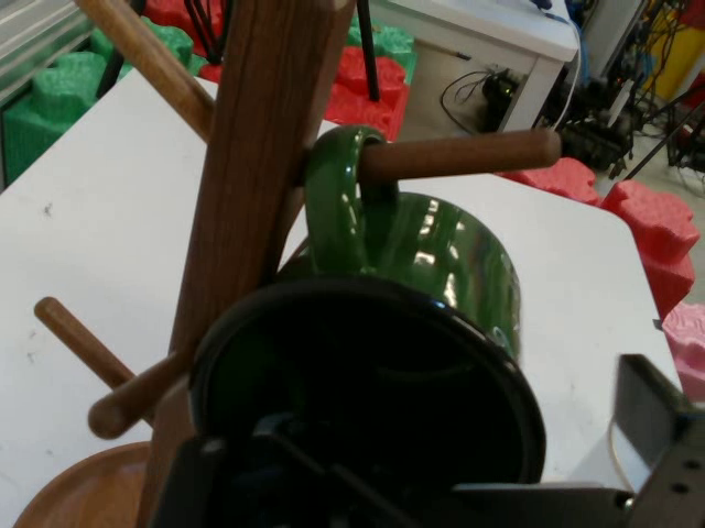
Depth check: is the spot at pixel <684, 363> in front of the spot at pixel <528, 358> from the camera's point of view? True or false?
false
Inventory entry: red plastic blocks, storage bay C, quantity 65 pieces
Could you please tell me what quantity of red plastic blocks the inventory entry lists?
The entry lists 65 pieces.
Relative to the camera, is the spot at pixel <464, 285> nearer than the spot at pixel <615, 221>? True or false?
true
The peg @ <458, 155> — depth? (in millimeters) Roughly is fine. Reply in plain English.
The picture puts the peg @ <458, 155> at a depth of 155mm.
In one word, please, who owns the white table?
Unknown
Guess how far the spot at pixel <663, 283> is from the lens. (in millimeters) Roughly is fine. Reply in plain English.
The depth at the spot at pixel <663, 283> is 922mm.
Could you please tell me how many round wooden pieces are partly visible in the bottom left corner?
There is one round wooden piece there.
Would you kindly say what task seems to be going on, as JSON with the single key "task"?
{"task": "hanging a green mug on a wooden rack or taking it off"}
